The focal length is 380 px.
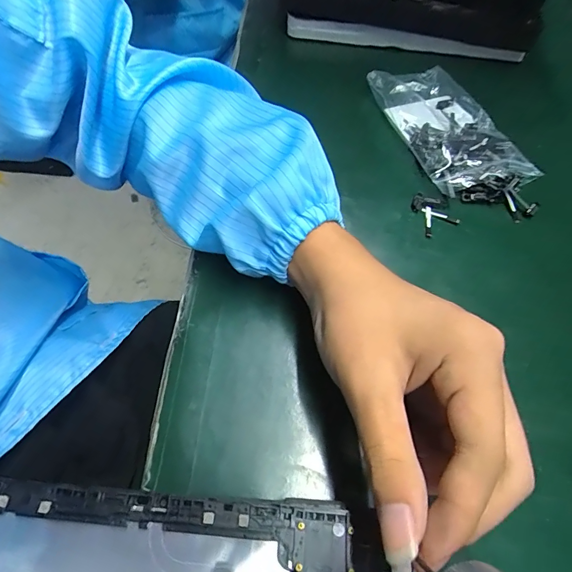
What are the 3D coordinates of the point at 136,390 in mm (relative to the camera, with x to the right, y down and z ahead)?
(-146, 102, 373)

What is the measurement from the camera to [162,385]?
21.5 centimetres

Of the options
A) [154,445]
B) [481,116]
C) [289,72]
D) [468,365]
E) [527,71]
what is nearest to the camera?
[468,365]

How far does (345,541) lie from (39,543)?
13.2 centimetres

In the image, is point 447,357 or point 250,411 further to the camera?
point 250,411

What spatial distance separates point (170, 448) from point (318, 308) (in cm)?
10.6

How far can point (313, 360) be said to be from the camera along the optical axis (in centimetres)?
23.2

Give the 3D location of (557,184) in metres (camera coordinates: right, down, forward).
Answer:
(0.215, -0.081, 0.302)

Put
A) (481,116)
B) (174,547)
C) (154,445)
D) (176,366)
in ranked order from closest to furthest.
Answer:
(174,547) < (154,445) < (176,366) < (481,116)

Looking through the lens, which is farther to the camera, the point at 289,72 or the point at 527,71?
the point at 289,72

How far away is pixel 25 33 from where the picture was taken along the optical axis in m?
0.216

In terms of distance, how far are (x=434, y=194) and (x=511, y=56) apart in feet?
0.739

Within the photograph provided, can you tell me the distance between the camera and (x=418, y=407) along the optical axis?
17.9 cm

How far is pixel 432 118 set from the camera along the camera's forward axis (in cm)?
33.8

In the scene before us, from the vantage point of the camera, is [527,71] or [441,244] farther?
[527,71]

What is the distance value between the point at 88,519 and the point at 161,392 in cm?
6.5

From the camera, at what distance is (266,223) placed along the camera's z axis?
0.200 metres

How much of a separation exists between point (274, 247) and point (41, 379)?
0.245m

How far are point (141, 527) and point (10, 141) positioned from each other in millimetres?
224

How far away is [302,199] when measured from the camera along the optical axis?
19.8 centimetres

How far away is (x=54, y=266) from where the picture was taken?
0.414m

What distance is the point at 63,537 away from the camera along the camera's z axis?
16.7cm

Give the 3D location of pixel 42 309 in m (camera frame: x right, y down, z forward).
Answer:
(-0.230, 0.022, 0.360)
